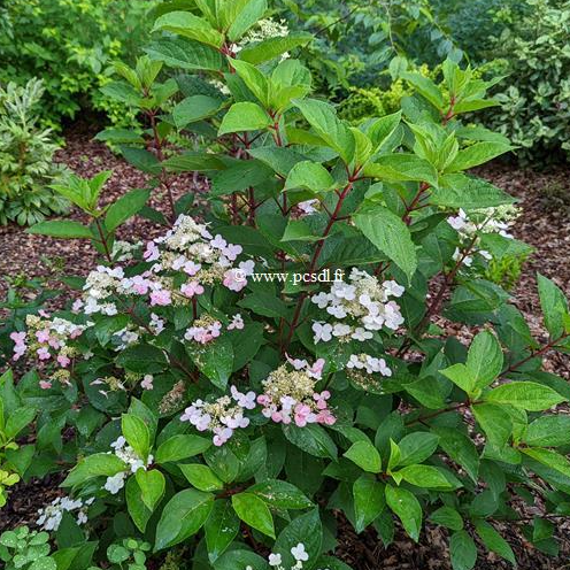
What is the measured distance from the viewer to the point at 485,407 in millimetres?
1178

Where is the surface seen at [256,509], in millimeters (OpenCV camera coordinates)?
(-55, 437, 1121)

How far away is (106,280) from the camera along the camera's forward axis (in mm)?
1264

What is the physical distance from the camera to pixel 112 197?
13.8 ft

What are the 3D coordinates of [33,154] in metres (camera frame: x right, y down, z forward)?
(-1.68, -0.88, 3.83)

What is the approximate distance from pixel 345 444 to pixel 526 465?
433 mm

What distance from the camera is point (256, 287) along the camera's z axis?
1.34 m

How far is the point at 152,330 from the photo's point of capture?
4.40 ft

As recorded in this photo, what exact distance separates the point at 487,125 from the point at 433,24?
1.20 meters

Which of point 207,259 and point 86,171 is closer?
point 207,259

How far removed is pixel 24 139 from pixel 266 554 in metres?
3.17

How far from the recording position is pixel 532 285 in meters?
3.36

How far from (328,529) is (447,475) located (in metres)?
0.34

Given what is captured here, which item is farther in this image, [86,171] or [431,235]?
[86,171]

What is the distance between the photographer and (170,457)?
114cm

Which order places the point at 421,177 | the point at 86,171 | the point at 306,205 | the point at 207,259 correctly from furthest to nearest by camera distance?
1. the point at 86,171
2. the point at 306,205
3. the point at 207,259
4. the point at 421,177

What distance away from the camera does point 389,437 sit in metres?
1.32

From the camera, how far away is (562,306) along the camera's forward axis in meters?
1.39

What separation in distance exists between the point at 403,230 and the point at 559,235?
10.5 feet

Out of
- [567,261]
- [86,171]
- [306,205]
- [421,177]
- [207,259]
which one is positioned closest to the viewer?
[421,177]

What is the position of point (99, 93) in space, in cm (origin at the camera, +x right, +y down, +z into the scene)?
(-153, -158, 469)

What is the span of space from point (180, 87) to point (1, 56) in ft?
14.1

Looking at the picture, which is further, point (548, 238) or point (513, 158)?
point (513, 158)
